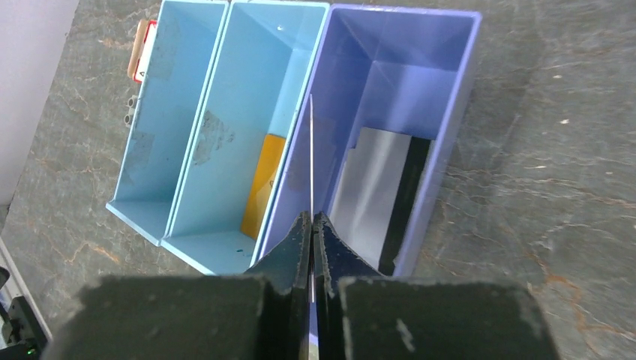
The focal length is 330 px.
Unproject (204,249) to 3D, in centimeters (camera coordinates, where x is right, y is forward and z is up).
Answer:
(-7.5, 21.8, -4.6)

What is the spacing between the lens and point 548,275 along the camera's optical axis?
6.94 inches

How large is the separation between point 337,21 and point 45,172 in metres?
0.503

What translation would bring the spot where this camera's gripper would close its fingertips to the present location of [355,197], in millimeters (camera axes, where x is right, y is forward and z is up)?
(29, 72, 5)

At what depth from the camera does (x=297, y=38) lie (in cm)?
23.3

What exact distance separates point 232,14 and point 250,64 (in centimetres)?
3.4

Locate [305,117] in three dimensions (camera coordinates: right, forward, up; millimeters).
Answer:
(-6, 174, 34)

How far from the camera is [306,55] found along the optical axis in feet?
0.837

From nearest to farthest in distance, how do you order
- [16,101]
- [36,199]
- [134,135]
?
[134,135]
[36,199]
[16,101]

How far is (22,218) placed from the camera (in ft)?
1.611

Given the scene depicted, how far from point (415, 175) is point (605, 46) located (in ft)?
0.388

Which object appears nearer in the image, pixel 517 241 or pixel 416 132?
pixel 517 241

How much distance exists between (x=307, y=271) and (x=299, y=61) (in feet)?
0.693

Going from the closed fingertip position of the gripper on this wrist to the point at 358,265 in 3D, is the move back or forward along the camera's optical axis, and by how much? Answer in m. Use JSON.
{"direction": "back", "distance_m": 0.065}

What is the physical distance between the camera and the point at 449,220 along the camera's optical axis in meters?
0.202

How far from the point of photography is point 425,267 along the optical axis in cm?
20.7

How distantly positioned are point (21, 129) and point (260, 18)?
551mm

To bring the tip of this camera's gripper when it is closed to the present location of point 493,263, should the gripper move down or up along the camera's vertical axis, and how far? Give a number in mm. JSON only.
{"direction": "down", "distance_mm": 32}

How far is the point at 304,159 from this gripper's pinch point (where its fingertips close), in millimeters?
47

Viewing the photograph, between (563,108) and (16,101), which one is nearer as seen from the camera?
(563,108)

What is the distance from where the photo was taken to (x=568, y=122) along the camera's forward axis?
0.176 meters

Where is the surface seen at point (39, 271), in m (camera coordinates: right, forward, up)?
(-0.392, 0.454, -0.127)

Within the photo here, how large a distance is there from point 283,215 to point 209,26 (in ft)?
0.566

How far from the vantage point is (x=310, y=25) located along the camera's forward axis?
202 millimetres

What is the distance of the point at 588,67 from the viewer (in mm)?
174

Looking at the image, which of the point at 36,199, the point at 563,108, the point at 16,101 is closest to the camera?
the point at 563,108
